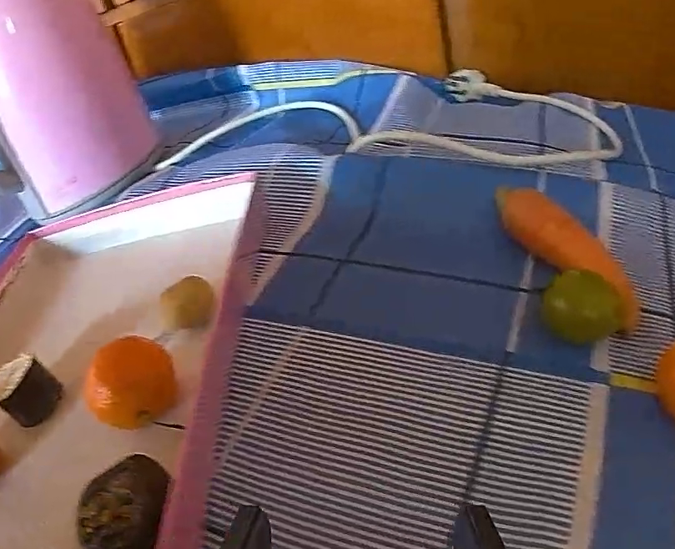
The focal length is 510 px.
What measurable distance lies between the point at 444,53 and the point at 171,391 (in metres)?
0.394

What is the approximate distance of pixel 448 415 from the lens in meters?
0.188

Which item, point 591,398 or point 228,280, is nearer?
point 591,398

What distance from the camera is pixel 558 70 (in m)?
0.411

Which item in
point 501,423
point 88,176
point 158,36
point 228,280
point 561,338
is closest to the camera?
point 501,423

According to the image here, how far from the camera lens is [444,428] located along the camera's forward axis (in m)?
0.184

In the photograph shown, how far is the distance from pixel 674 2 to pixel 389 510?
0.449 meters

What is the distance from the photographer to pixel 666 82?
370 mm

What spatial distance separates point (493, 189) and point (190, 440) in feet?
0.720

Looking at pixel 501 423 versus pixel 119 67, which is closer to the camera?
pixel 501 423

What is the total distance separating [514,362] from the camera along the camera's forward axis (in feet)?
0.669

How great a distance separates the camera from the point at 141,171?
428 millimetres

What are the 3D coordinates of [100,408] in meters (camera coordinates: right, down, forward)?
(-0.096, 0.050, 0.186)

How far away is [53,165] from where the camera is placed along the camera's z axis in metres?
0.381

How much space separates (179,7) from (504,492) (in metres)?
0.561

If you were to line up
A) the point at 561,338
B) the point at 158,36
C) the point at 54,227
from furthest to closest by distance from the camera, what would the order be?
the point at 158,36
the point at 54,227
the point at 561,338

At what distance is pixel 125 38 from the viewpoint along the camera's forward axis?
54.6cm

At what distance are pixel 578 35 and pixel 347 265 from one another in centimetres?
31.3

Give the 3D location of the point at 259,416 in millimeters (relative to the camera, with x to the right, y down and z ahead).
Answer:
(-32, 57, 202)

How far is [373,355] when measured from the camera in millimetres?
220

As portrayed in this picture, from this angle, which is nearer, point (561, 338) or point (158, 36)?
point (561, 338)

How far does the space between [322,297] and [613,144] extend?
25.1 centimetres

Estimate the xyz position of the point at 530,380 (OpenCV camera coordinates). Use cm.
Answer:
(7.8, 4.1, 19.5)
